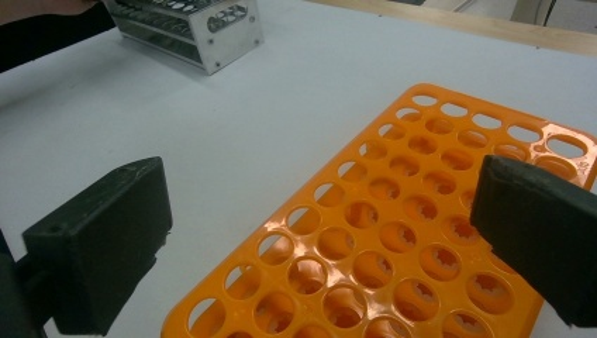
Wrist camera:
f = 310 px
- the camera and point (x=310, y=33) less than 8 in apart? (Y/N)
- N
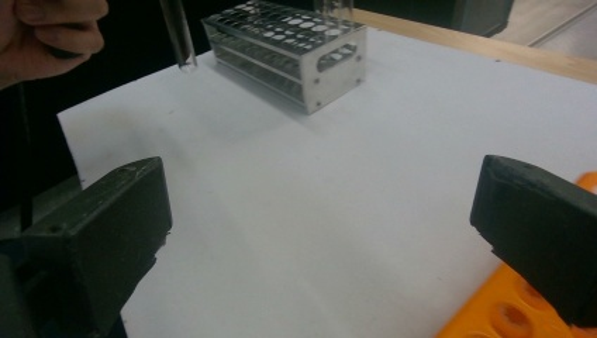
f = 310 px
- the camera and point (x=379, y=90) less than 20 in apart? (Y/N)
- Y
